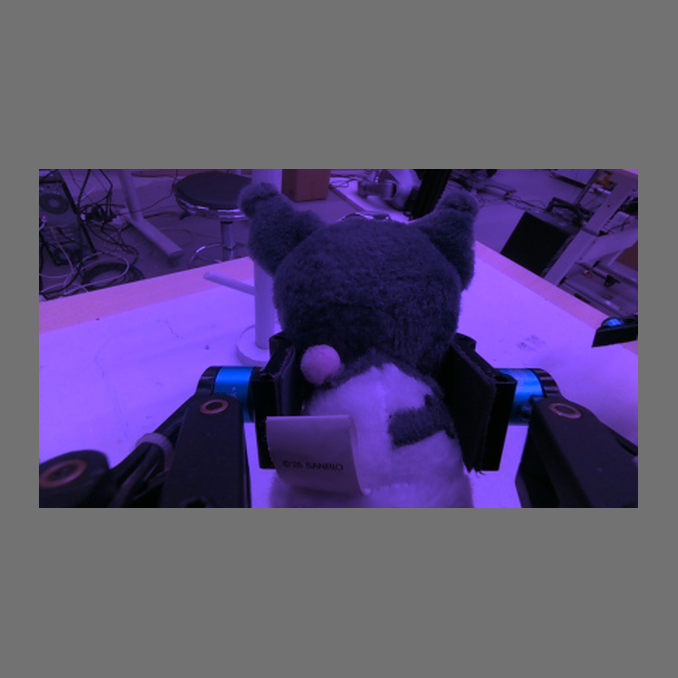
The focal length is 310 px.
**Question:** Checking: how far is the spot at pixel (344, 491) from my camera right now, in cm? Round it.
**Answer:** 7

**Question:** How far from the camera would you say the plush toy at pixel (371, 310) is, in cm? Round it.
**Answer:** 8

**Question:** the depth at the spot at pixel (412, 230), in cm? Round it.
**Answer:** 9

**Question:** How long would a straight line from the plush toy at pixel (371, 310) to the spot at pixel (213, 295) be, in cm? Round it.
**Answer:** 35

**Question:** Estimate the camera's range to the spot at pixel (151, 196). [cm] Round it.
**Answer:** 183

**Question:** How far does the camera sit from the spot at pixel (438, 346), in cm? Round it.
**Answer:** 9

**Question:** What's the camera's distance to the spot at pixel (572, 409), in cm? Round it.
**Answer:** 7

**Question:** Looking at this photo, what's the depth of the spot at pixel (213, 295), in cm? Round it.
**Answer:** 38

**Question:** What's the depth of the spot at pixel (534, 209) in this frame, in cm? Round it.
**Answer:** 290

